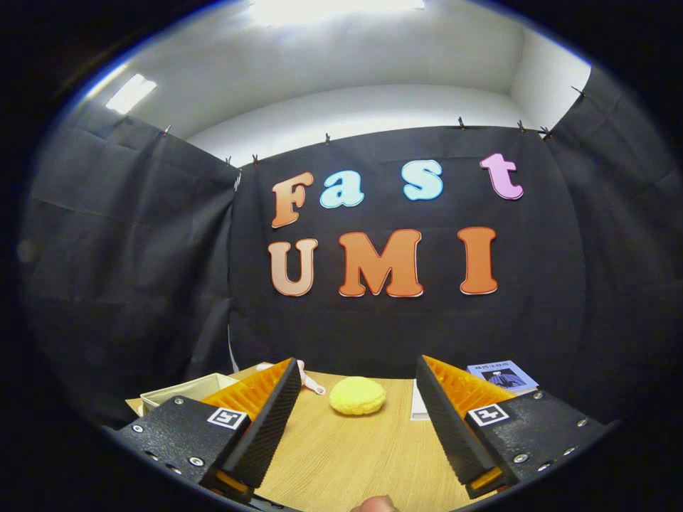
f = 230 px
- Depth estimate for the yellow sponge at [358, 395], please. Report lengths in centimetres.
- The yellow sponge at [358, 395] sits about 51.3 cm away.
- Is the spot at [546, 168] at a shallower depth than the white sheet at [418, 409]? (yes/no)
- No
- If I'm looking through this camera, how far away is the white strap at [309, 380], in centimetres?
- The depth is 72.3 cm.
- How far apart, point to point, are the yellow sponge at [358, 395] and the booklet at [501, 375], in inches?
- Estimated: 16.9 in.
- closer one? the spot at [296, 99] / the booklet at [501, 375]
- The booklet at [501, 375] is in front.
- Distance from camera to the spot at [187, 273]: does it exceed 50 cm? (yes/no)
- Yes
